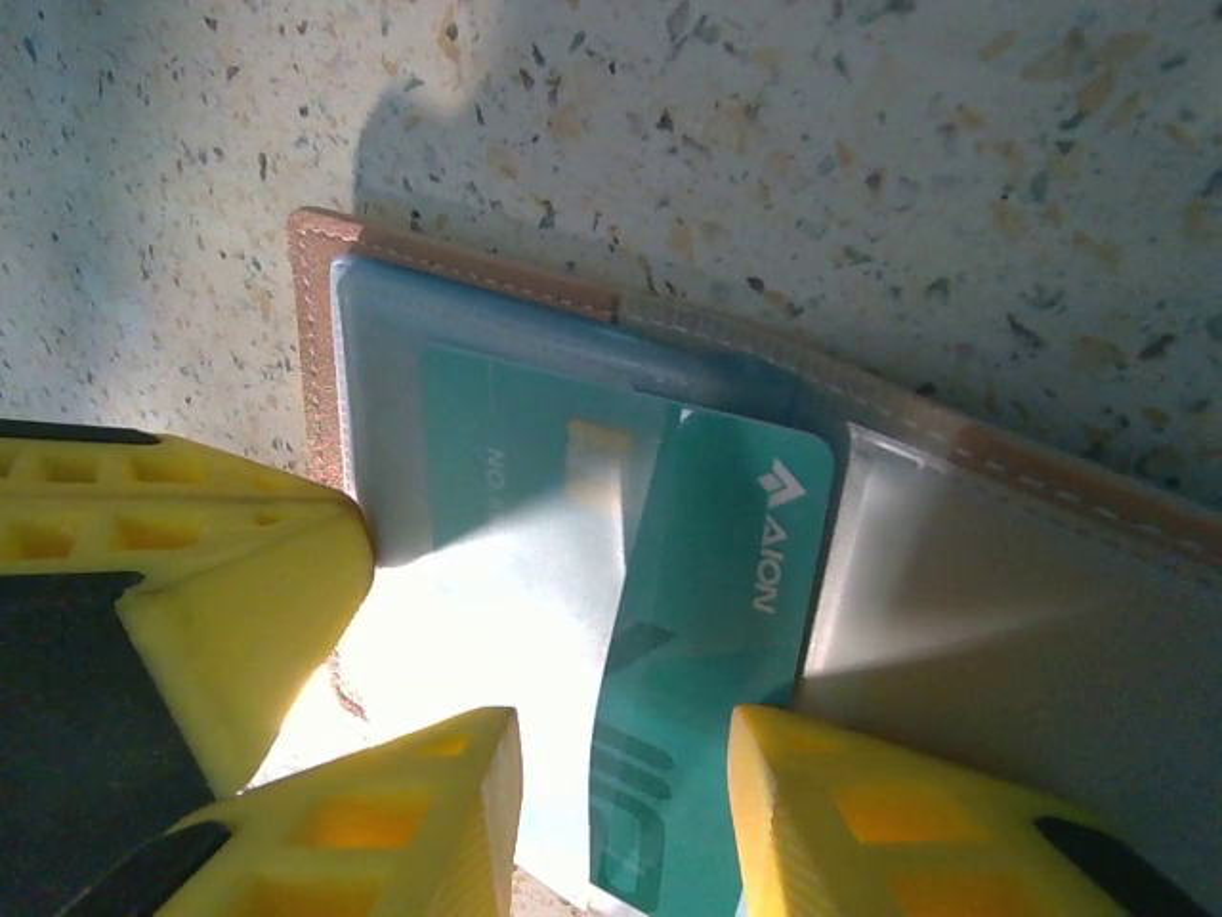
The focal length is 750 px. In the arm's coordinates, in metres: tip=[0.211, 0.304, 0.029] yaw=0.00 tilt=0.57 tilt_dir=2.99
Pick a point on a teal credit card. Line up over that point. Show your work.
Teal credit card: at (711, 497)
Spot straight below the gripper: (653, 711)
Error right in the picture ≈ 0.007 m
Error up in the picture ≈ 0.033 m
Picture right, in the arm's axes = (cos(yaw), sin(yaw)) = (cos(0.00), sin(0.00)) = (1.000, 0.000)
Picture up, in the arm's axes = (-sin(yaw), cos(yaw)) = (0.000, 1.000)
Move = error right · picture right + error up · picture up = 0.007 · (1.000, 0.000) + 0.033 · (0.000, 1.000) = (0.007, 0.033) m
Target = tip + move = (0.211, 0.304) + (0.007, 0.033) = (0.218, 0.337) m
Distance to move = √(0.007² + 0.033²) = 0.034 m
Lined up to begin with (within 0.02 m)? 0.034 ≥ 0.02, so no
